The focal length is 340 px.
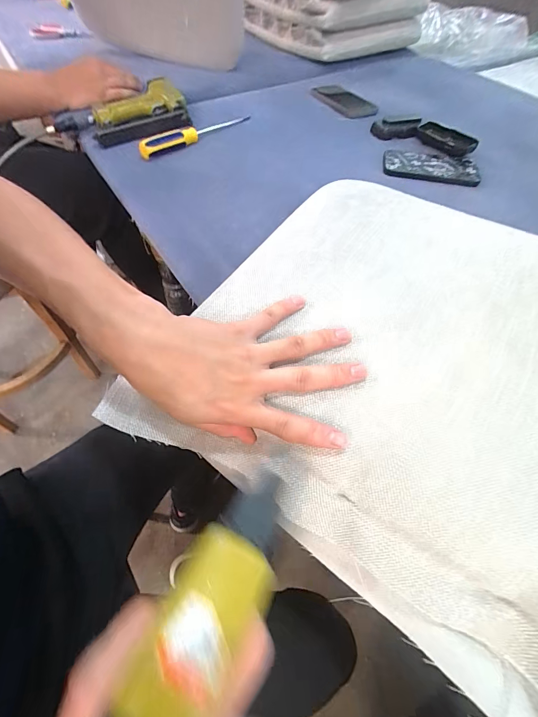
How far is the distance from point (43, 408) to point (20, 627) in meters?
0.93

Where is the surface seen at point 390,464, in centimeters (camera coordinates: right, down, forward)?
(9.1, 7.9, 25.3)

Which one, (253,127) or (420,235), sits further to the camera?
(253,127)

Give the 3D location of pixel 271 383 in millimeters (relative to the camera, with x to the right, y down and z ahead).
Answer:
(2, 20, 273)

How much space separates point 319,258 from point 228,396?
0.628 feet

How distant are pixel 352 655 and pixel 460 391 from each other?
41.5 centimetres

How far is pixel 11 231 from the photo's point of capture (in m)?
0.28

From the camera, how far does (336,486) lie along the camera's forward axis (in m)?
0.27

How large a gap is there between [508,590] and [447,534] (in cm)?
4.9

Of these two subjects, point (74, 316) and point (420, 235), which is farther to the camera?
point (420, 235)

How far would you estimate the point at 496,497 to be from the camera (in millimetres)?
232

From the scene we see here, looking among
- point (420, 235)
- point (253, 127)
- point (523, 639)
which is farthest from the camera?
point (253, 127)

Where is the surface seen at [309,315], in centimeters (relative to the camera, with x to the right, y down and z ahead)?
(3.9, -4.1, 32.1)

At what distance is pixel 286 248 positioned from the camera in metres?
0.37

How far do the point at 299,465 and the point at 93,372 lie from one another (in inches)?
44.70

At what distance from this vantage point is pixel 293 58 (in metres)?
0.87

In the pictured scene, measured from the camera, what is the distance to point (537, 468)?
23.8 cm

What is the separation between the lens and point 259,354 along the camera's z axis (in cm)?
27.9

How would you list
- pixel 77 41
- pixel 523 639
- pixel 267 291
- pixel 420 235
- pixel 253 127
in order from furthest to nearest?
pixel 77 41 > pixel 253 127 > pixel 420 235 > pixel 267 291 > pixel 523 639

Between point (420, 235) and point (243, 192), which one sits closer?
point (420, 235)

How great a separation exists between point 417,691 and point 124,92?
57.32 inches

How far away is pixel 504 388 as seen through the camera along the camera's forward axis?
0.899 ft

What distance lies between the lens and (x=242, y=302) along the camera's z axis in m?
0.33
